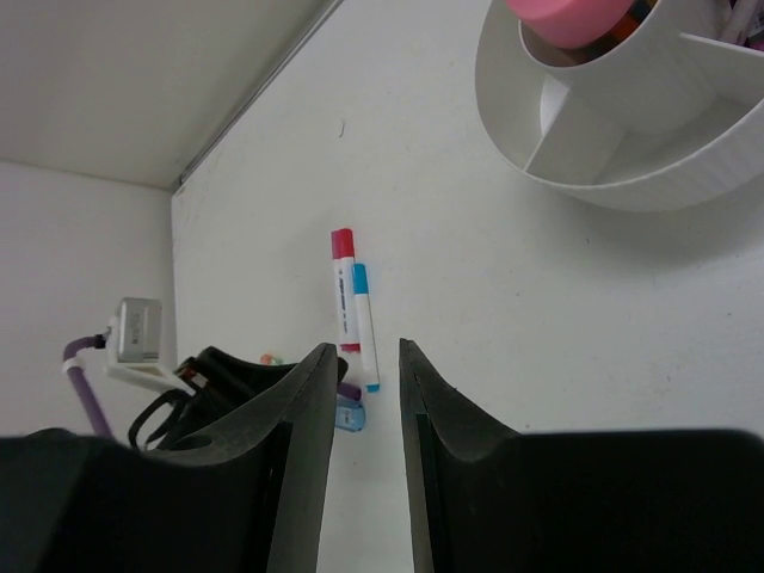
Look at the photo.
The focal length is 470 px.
How far must the jaws travel forward to reach the level of the white marker at (x=370, y=363)?
[1] 8.5cm [2] 2.7cm [3] 14.9cm [4] 4.8cm
3
